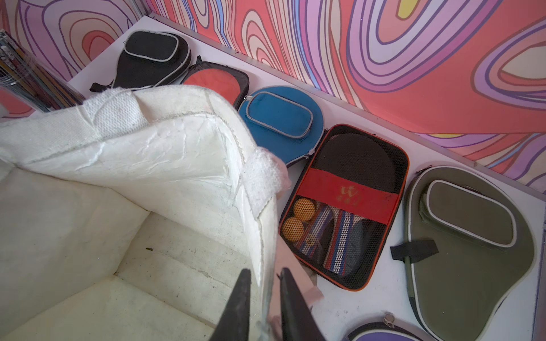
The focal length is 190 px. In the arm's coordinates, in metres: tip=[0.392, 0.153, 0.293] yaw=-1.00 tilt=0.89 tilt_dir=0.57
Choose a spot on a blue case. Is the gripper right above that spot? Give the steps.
Blue case: pixel (281, 115)
Where the gripper would land: (265, 279)
Error right in the image ≈ 0.035 m
Error up in the image ≈ 0.288 m
Image right, in the arm's axes = (cos(yaw), sin(yaw)) = (cos(-1.00), sin(-1.00)) = (0.540, -0.841)
Image up, in the arm's axes = (-sin(yaw), cos(yaw)) = (0.841, 0.540)
Move = error right × image right + error up × image up = 0.035 × (0.540, -0.841) + 0.288 × (0.841, 0.540) = (0.261, 0.126) m
Goal = tip + move = (0.392, 0.153) + (0.261, 0.126) = (0.653, 0.279) m
Length of the move = √(0.261² + 0.126²) = 0.290 m
Lined up (within 0.02 m)? 0.290 ≥ 0.02, so no
